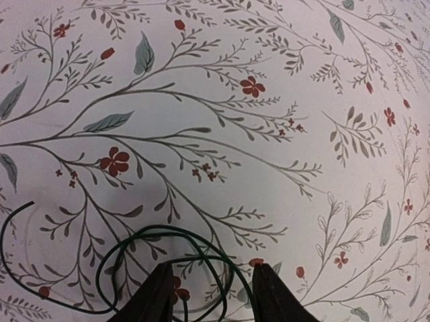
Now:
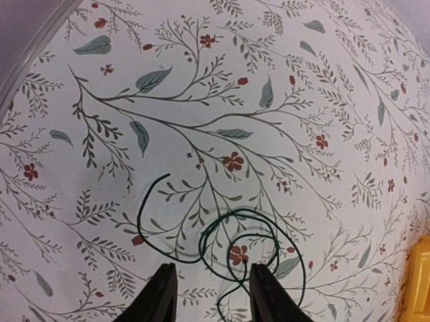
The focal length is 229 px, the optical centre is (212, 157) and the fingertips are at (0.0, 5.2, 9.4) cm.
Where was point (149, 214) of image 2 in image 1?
[41, 259]
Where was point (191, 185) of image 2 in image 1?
[71, 211]
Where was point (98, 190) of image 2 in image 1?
out of view
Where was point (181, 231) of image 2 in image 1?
[81, 274]
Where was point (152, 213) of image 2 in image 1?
[43, 258]
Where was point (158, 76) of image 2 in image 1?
[15, 94]
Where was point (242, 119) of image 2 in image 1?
[113, 100]
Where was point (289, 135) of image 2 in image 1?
[193, 94]
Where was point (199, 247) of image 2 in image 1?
[109, 290]
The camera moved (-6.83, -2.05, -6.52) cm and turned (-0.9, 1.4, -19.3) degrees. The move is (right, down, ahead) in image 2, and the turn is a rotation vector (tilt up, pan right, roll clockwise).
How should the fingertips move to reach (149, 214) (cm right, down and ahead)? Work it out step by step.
Match in image 1: (41, 259)
Lens distortion: too large to triangulate
Depth ≈ 16.1 cm
Right of the camera ≈ -4.7 cm
Down from the camera ≈ 4.2 cm
Offset = (right, down, depth) - fingertips = (-4.7, 4.2, 16.1) - (0.0, 5.2, 9.4) = (-4.7, -1.0, 6.7) cm
Between the fingers? no
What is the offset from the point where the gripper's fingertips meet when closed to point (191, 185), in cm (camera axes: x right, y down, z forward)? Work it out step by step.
Match in image 1: (71, 211)
Lens distortion: too large to triangulate
Depth ≈ 16.9 cm
Right of the camera = (x - centre x) · depth / focal length = (191 - 212) · 16.9 / 229 = -1.5 cm
Down from the camera = (y - centre y) · depth / focal length = (185 - 157) · 16.9 / 229 = 2.1 cm
Offset = (right, down, depth) - fingertips = (-1.5, 2.1, 16.9) - (0.0, 5.2, 9.4) = (-1.5, -3.1, 7.5) cm
Between the fingers? no
